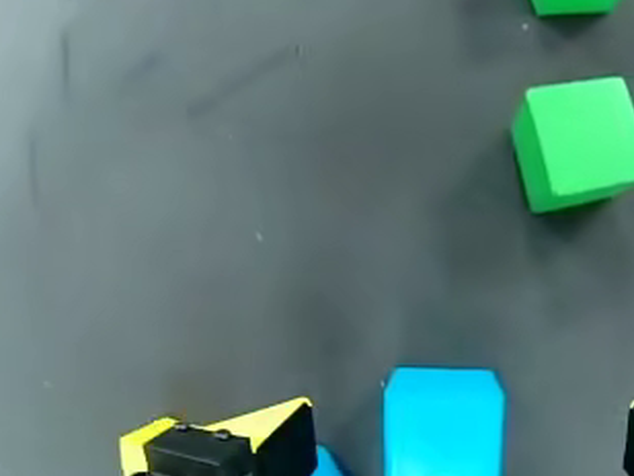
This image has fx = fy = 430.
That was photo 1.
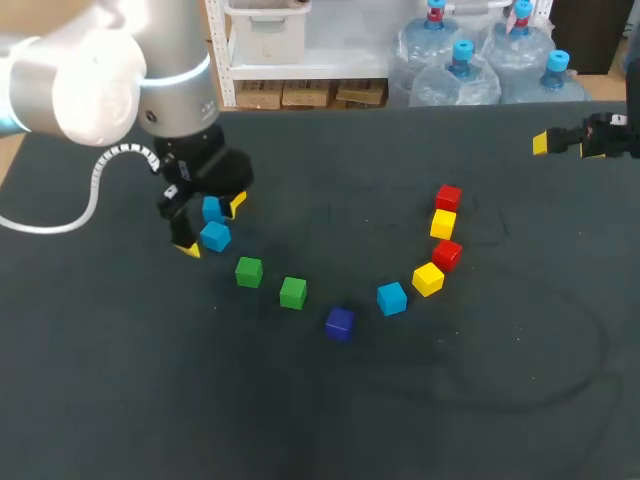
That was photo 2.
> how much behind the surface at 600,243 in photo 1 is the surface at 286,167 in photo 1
About 3.3cm
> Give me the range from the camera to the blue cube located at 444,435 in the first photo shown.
About 9.5cm
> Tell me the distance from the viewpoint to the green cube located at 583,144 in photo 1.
About 9.2cm
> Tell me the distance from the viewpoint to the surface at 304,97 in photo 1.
About 14.8cm
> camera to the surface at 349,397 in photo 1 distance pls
About 13.3cm
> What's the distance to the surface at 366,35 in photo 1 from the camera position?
About 14.4cm
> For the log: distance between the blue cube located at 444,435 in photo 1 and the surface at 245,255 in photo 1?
About 8.7cm
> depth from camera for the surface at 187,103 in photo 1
About 16.3cm
